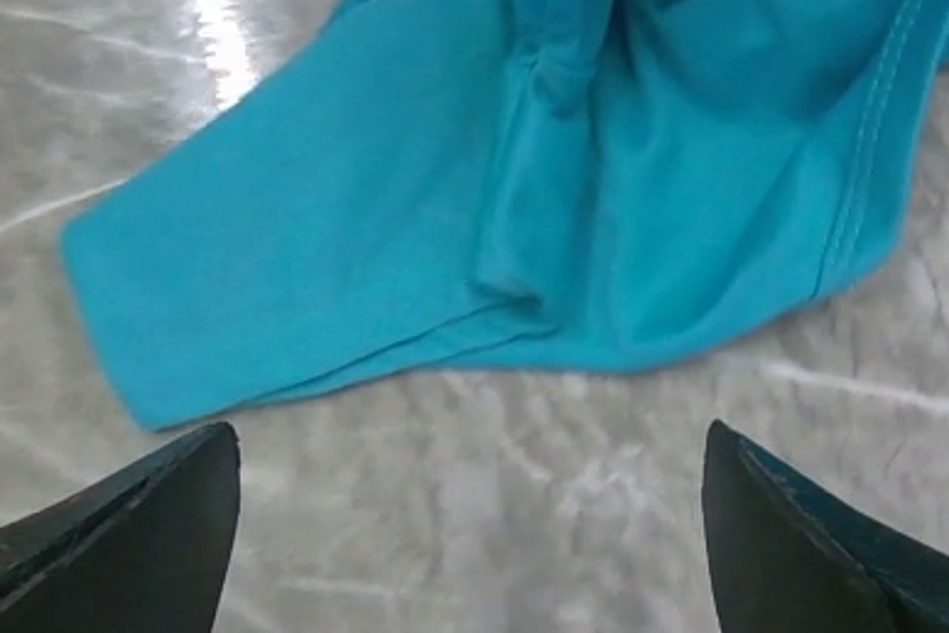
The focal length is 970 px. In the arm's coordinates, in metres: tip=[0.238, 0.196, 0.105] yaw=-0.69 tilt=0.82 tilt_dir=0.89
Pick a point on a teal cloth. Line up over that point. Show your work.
Teal cloth: pixel (597, 128)
Spot straight below the gripper: (490, 383)
Gap right in the picture ~ 0.027 m
Gap up in the picture ~ 0.062 m
Picture right, in the arm's axes = (cos(yaw), sin(yaw)) = (cos(-0.69), sin(-0.69)) = (0.771, -0.637)
Picture up, in the arm's axes = (-sin(yaw), cos(yaw)) = (0.637, 0.771)
Move = gap right * picture right + gap up * picture up = 0.027 * (0.771, -0.637) + 0.062 * (0.637, 0.771) = (0.060, 0.031) m
New position = tip + move = (0.238, 0.196) + (0.060, 0.031) = (0.298, 0.227) m
Distance to move = sqrt(0.060**2 + 0.031**2) = 0.068 m
Lined up before moving (within 0.02 m)? 0.068 >= 0.02, so no
